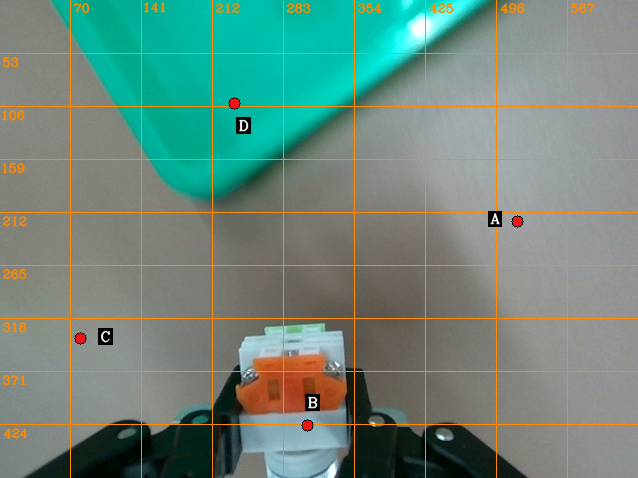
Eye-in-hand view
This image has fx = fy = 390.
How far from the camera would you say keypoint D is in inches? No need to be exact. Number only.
10
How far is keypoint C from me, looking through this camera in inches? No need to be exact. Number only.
13
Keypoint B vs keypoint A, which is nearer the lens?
keypoint B
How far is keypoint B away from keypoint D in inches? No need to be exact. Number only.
8
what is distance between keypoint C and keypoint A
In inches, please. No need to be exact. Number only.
14
